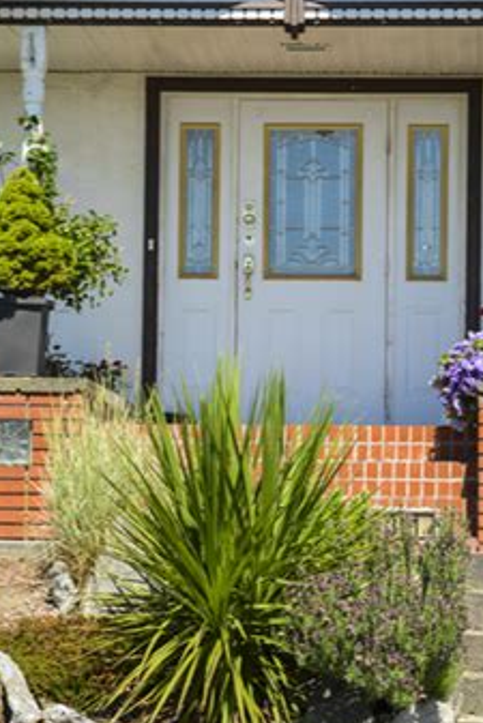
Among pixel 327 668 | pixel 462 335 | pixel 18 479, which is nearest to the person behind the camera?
pixel 327 668

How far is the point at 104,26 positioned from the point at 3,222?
1593mm

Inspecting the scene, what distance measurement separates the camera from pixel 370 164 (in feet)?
48.7

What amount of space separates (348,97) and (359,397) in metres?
2.07

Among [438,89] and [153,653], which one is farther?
[438,89]

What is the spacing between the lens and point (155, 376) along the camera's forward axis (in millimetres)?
14818

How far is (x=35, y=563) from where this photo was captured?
11.5 m

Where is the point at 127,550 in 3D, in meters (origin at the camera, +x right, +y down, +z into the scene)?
(-0.54, 0.89, 10.26)

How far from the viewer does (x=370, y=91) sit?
48.6ft

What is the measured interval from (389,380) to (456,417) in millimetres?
2011

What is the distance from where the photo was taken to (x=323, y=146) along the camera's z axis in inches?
588

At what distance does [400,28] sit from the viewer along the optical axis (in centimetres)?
1317

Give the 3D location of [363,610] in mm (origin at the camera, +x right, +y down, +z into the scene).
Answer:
(537, 1092, 9482)

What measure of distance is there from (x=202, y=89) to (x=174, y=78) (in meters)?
0.21

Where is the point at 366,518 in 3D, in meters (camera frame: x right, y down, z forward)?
(0.61, 0.76, 10.50)

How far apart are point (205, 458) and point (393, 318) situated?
5.00 m

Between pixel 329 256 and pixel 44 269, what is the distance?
307 centimetres

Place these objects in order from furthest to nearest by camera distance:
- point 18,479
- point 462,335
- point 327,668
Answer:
point 462,335 → point 18,479 → point 327,668

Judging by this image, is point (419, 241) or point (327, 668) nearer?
point (327, 668)

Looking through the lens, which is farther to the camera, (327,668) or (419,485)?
(419,485)

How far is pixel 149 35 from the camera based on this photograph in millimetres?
13665

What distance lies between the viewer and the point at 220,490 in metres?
9.94

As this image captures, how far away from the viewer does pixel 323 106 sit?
48.8 feet
